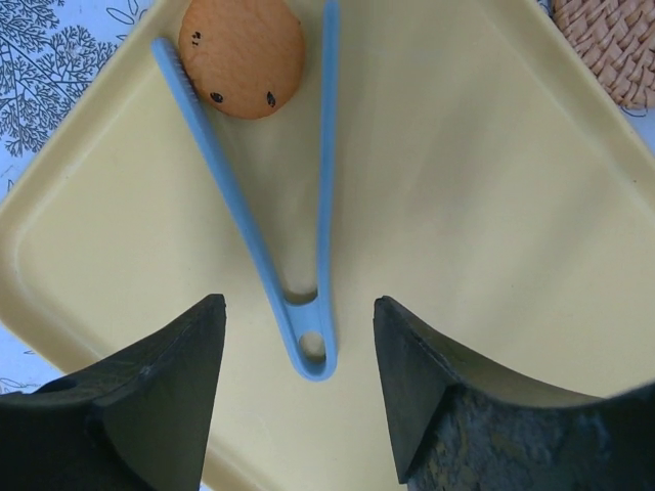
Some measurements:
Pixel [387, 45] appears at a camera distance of 15.2 cm.
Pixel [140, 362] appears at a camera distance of 8.4 cm.
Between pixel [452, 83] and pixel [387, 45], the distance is 2.6 cm.
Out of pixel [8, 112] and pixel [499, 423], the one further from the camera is pixel [8, 112].
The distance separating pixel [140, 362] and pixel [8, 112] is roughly 13.6 cm.
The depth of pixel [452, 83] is 15.6 cm.
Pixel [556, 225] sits 17.1 cm from the camera.
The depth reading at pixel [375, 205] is 17.0 cm.
